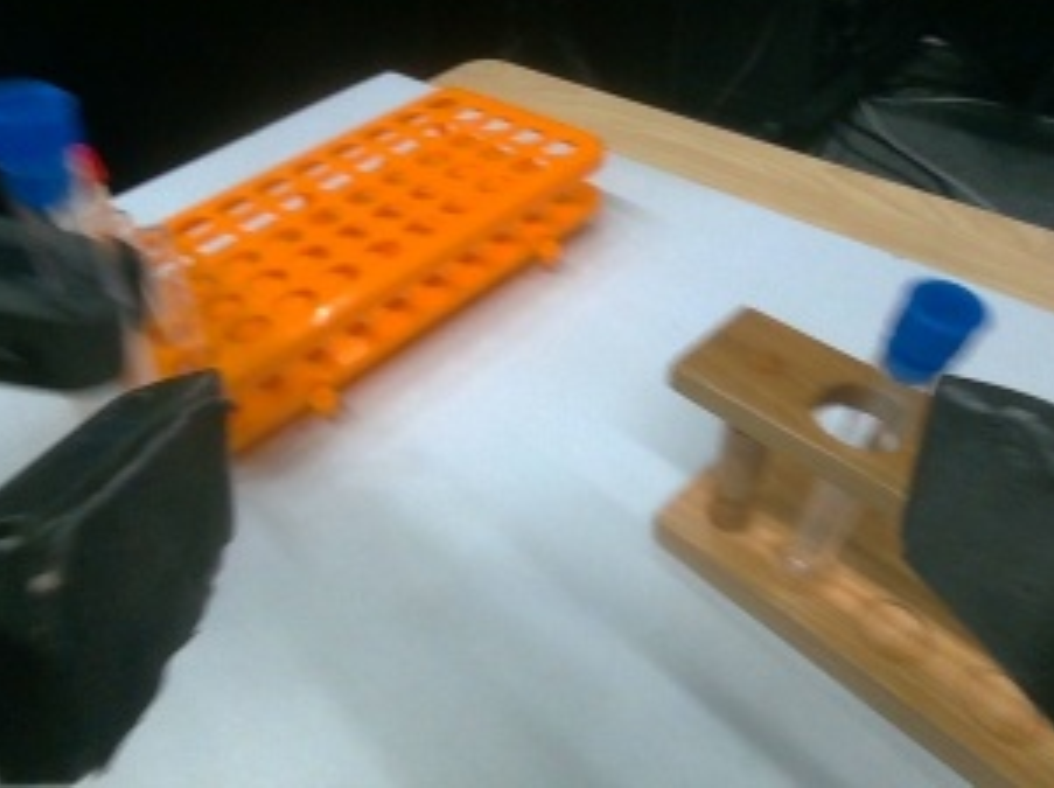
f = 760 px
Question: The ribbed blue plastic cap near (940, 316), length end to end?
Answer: About 2.3 centimetres.

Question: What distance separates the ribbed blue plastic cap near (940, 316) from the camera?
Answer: About 15.2 centimetres.

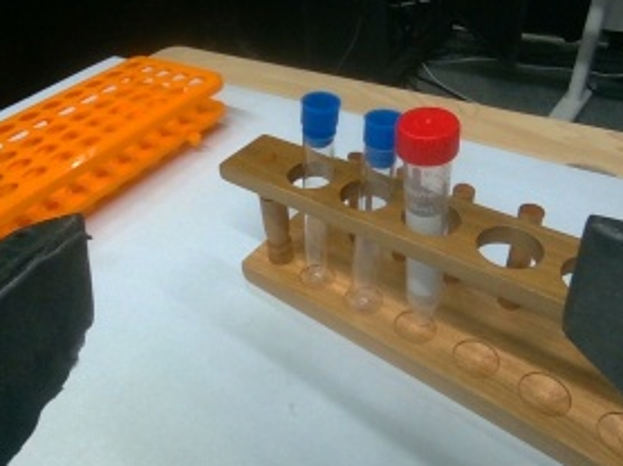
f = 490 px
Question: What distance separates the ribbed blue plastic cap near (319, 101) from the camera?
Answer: About 19.7 centimetres.

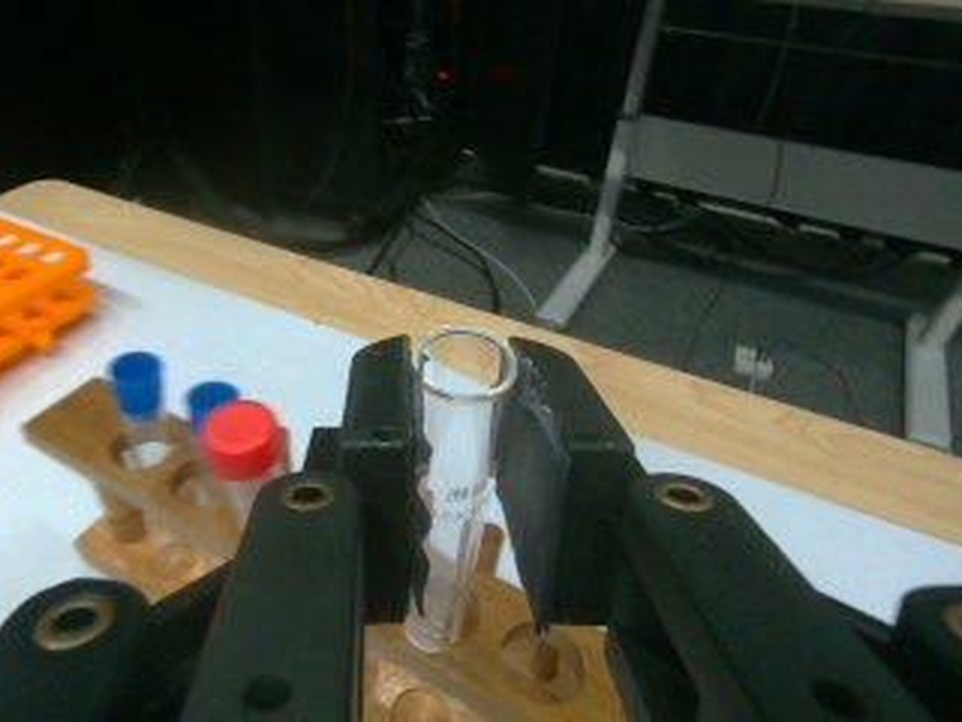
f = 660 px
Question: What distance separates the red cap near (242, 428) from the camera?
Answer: About 17.3 centimetres.

